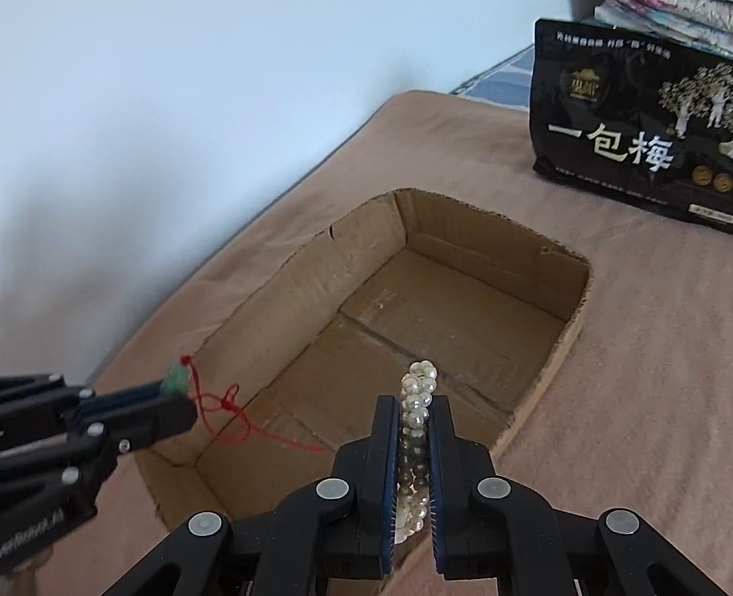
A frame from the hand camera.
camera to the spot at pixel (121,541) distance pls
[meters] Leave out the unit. 0.243
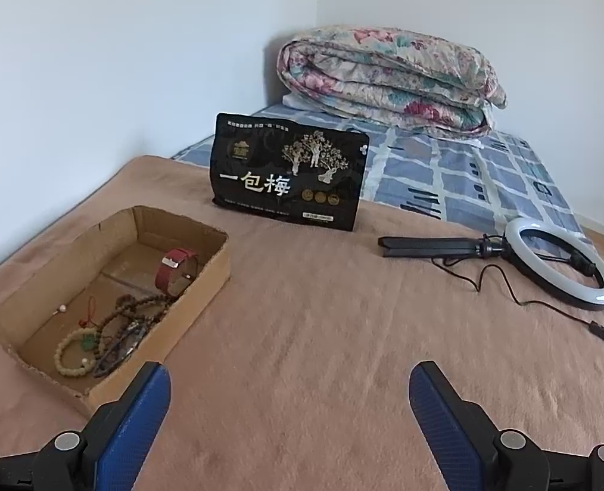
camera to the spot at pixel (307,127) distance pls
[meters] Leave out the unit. 0.514
